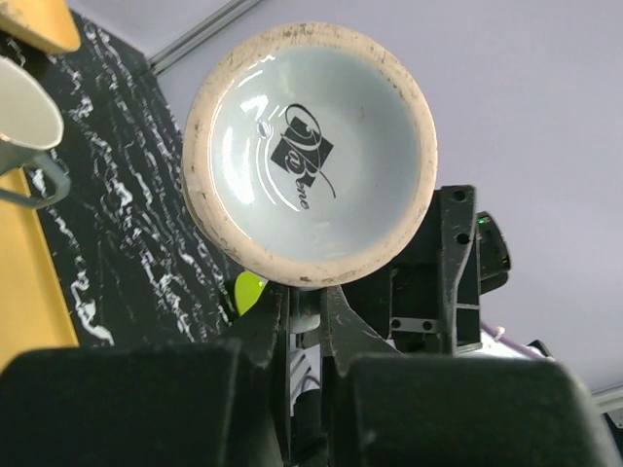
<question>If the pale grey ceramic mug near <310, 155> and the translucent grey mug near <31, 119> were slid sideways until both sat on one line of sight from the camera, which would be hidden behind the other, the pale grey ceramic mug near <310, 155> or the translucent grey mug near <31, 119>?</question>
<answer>the translucent grey mug</answer>
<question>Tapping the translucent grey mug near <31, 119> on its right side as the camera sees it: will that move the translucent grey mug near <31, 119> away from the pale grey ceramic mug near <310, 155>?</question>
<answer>yes</answer>
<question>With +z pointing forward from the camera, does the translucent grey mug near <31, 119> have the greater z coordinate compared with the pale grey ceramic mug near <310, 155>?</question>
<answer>yes</answer>
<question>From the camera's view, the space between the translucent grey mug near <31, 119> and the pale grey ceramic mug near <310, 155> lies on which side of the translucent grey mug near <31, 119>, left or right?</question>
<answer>right</answer>
